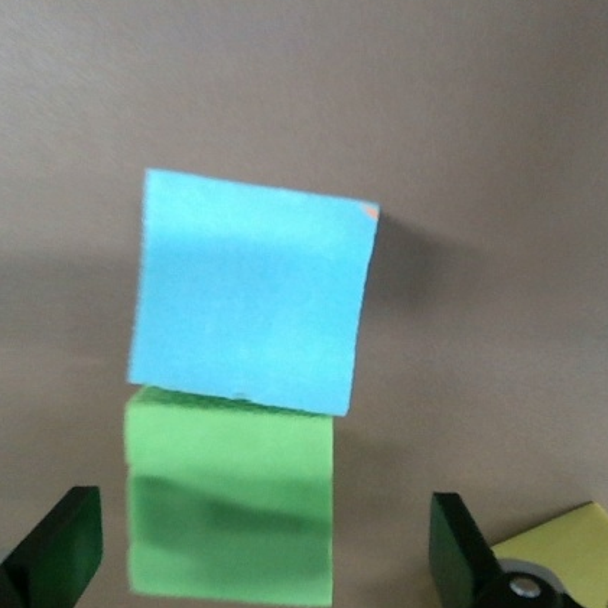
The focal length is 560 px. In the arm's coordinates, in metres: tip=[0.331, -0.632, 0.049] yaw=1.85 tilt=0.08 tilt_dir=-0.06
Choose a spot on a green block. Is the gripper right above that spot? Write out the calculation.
Green block: pixel (231, 475)
Where the gripper would land: (266, 519)
Error right in the picture ~ -0.008 m
Error up in the picture ~ 0.018 m
Picture right, in the arm's axes = (cos(yaw), sin(yaw)) = (cos(1.85), sin(1.85)) = (-0.276, 0.961)
Picture up, in the arm's axes = (-sin(yaw), cos(yaw)) = (-0.961, -0.276)
Move = error right * picture right + error up * picture up = -0.008 * (-0.276, 0.961) + 0.018 * (-0.961, -0.276) = (-0.015, -0.013) m
Target = tip + move = (0.331, -0.632) + (-0.015, -0.013) = (0.316, -0.645) m
Distance to move = sqrt((-0.015)**2 + (-0.013)**2) = 0.01985 m
Lined up (within 0.02 m)? 0.01985 < 0.02, so yes
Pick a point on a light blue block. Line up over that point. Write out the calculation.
Light blue block: pixel (254, 273)
Where the gripper would land: (266, 519)
Error right in the picture ~ 0.000 m
Error up in the picture ~ 0.074 m
Picture right, in the arm's axes = (cos(yaw), sin(yaw)) = (cos(1.85), sin(1.85)) = (-0.276, 0.961)
Picture up, in the arm's axes = (-sin(yaw), cos(yaw)) = (-0.961, -0.276)
Move = error right * picture right + error up * picture up = 0.000 * (-0.276, 0.961) + 0.074 * (-0.961, -0.276) = (-0.071, -0.020) m
Target = tip + move = (0.331, -0.632) + (-0.071, -0.020) = (0.260, -0.652) m
Distance to move = sqrt((-0.071)**2 + (-0.020)**2) = 0.074 m
Lined up before moving (within 0.02 m)? 0.074 >= 0.02, so no
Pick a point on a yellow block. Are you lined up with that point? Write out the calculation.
Yellow block: pixel (601, 565)
Where the gripper would land: (266, 519)
Error right in the picture ~ 0.109 m
Error up in the picture ~ -0.028 m
Picture right, in the arm's axes = (cos(yaw), sin(yaw)) = (cos(1.85), sin(1.85)) = (-0.276, 0.961)
Picture up, in the arm's axes = (-sin(yaw), cos(yaw)) = (-0.961, -0.276)
Move = error right * picture right + error up * picture up = 0.109 * (-0.276, 0.961) + (-0.028) * (-0.961, -0.276) = (-0.003, 0.112) m
Target = tip + move = (0.331, -0.632) + (-0.003, 0.112) = (0.328, -0.520) m
Distance to move = sqrt((-0.003)**2 + 0.112**2) = 0.112 m
Lined up (within 0.02 m)? 0.112 >= 0.02, so no
